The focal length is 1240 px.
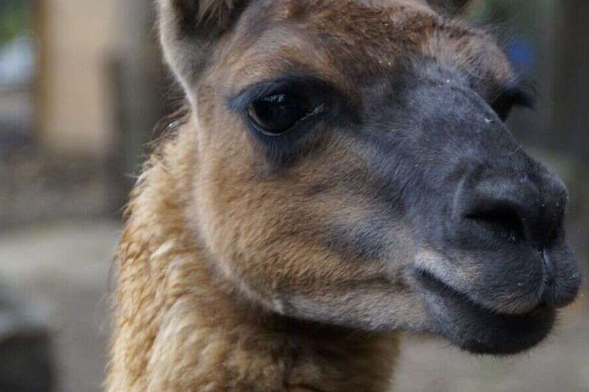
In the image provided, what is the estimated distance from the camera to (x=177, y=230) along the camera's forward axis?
135 inches

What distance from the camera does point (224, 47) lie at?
11.4ft

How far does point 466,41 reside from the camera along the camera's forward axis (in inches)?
128

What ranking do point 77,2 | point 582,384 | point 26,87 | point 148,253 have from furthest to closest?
point 26,87 > point 77,2 > point 582,384 > point 148,253

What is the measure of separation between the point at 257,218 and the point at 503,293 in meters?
0.75

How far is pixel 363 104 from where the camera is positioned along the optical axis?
3.13 m

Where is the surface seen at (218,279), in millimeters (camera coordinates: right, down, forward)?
(-202, 222, 3319)

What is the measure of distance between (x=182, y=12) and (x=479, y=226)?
118 cm

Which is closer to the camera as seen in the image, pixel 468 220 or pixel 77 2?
pixel 468 220

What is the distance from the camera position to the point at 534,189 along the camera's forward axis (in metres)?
2.74

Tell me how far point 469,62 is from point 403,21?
204 mm

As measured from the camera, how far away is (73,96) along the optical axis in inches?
803

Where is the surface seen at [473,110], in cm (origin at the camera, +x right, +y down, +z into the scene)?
(44, -21, 302)

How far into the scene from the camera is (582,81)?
50.6 feet

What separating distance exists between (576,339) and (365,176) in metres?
7.64

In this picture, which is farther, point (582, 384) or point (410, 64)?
point (582, 384)

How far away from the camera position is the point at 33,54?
21.2 m

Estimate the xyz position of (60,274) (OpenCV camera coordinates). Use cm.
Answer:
(-235, 78, 1265)

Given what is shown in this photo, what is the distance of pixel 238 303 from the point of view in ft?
10.8

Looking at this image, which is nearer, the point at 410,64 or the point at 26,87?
the point at 410,64

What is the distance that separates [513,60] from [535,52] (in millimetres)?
16005

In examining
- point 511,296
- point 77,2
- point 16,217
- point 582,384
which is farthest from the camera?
point 77,2

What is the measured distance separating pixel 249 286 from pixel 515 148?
80cm
